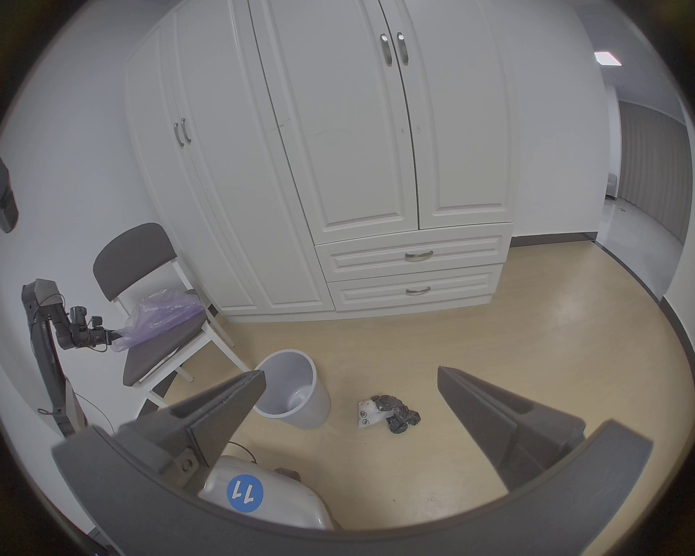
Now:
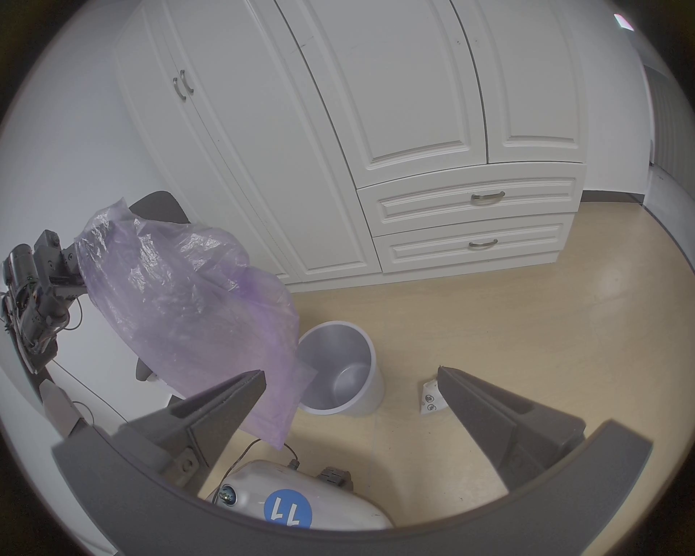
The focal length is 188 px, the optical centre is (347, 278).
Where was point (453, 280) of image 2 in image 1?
[395, 319]
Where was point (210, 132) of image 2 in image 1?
[201, 180]
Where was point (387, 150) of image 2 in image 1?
[339, 217]
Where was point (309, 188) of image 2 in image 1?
[278, 240]
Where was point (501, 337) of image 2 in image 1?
[430, 368]
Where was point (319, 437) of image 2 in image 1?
[275, 446]
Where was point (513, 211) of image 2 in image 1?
[442, 265]
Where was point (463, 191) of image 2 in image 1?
[398, 251]
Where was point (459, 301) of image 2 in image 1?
[398, 337]
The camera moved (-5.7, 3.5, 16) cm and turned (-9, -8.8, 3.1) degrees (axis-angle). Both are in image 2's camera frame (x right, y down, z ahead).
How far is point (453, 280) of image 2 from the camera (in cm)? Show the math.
Same point in image 1: (395, 319)
Lens distortion: too large to triangulate
Depth by eye ~ 72.0 cm
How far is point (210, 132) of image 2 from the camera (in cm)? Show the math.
Same point in image 1: (201, 180)
Lens distortion: too large to triangulate
Depth by eye ~ 44.3 cm
